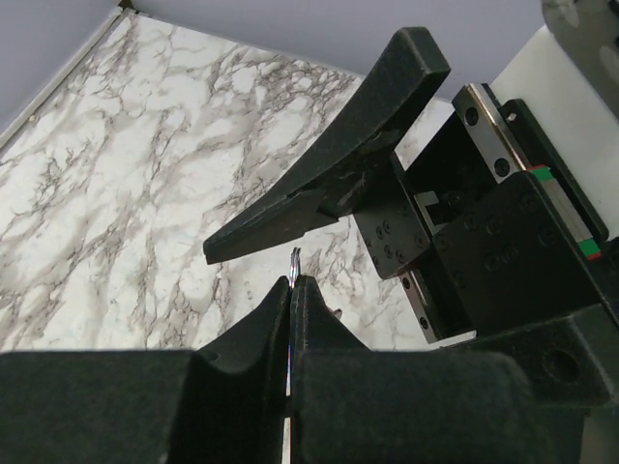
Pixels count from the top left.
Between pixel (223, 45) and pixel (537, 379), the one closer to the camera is pixel (537, 379).
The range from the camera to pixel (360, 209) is 195 mm.
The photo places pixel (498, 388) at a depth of 32 mm.
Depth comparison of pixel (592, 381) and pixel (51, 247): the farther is pixel (51, 247).
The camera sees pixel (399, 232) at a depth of 167 mm.
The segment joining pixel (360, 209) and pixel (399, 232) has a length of 33 mm.
